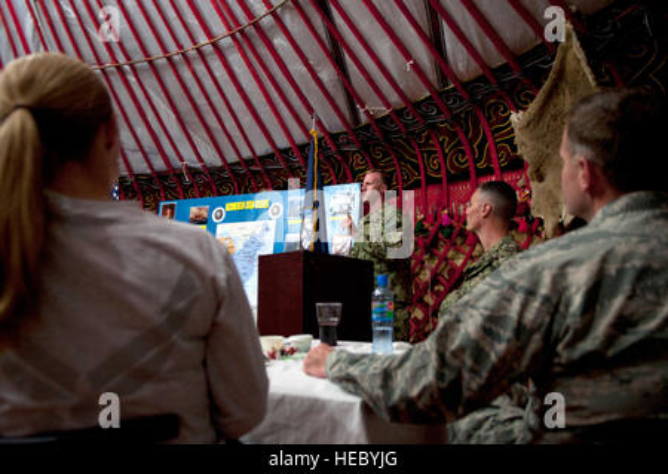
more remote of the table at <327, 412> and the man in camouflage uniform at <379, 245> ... The man in camouflage uniform.
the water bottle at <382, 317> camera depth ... 1.99 m.
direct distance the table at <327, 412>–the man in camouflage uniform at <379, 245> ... 2.21 m.
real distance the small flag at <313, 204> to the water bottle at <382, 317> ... 1.69 m.
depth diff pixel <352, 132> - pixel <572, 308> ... 3.72 m.
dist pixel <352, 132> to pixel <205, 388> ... 3.97 m.
